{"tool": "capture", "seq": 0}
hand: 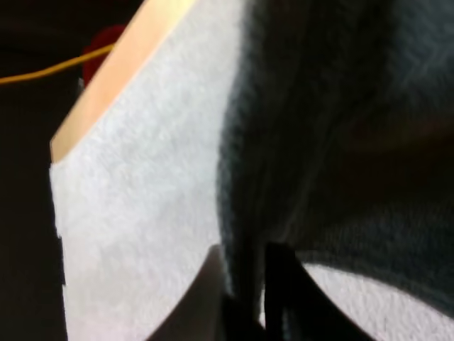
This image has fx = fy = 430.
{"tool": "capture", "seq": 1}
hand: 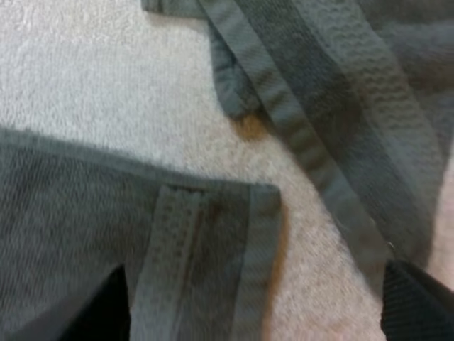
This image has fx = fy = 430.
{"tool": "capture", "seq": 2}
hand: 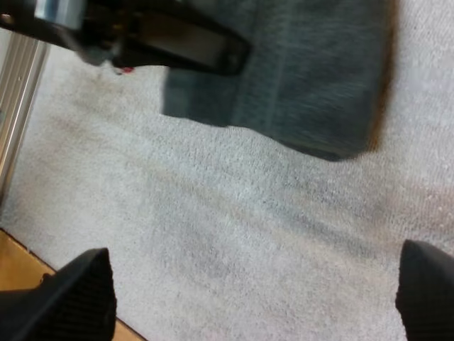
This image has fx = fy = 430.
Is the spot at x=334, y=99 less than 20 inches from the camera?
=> Yes.
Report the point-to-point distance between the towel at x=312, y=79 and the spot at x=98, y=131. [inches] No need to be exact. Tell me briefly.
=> About 11 inches, straight-line.
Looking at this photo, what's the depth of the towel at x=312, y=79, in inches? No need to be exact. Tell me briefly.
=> That's 13 inches.
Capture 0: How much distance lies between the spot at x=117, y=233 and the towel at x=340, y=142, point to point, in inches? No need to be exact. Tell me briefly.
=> roughly 13 inches
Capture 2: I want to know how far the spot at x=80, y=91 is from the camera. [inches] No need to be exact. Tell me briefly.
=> 21 inches from the camera.
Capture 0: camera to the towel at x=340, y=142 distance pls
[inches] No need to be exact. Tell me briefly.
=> Looks like 9 inches.
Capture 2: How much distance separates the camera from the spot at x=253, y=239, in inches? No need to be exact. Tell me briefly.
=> Depth: 15 inches.
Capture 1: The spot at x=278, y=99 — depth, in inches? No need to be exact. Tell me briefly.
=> 11 inches from the camera.
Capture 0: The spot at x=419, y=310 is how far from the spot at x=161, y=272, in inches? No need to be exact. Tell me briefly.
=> Around 10 inches, point to point.
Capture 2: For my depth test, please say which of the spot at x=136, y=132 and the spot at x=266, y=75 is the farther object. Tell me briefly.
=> The spot at x=136, y=132 is more distant.
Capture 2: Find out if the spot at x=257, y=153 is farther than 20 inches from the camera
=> No.
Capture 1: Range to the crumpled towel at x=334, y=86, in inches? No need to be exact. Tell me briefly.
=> 11 inches, roughly.
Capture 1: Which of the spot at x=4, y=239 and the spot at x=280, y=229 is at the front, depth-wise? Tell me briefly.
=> It's the spot at x=4, y=239.
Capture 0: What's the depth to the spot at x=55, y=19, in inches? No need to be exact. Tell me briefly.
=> Around 44 inches.
